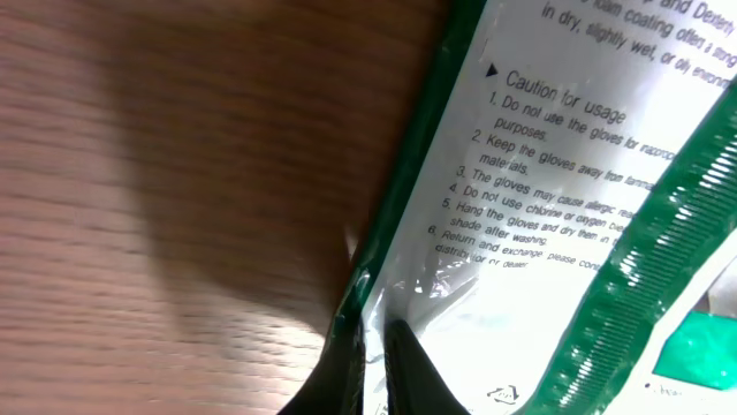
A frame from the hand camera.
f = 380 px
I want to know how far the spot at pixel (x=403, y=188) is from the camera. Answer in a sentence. It's roughly 3.1 inches from the lens.
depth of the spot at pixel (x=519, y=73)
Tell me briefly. Maybe 2.8 inches.
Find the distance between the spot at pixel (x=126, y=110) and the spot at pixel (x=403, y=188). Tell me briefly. ~2.1 inches
